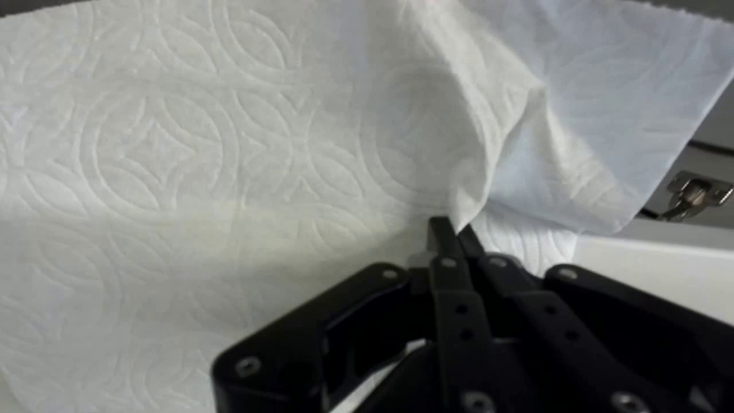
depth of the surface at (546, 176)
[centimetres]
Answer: Relative to the camera, the surface at (546, 176) sits at a depth of 15.2 centimetres.
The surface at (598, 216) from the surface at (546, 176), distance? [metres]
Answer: The actual distance between the surface at (598, 216) and the surface at (546, 176) is close to 0.026 metres.
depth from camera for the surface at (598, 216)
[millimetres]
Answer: In this image, the depth of the surface at (598, 216) is roughly 157 millimetres.
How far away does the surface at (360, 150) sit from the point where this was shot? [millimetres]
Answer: In this image, the depth of the surface at (360, 150) is roughly 154 millimetres.
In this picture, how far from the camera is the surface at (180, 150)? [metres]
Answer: The camera sees the surface at (180, 150) at a depth of 0.153 metres.
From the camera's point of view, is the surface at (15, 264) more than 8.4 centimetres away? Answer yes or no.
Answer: yes
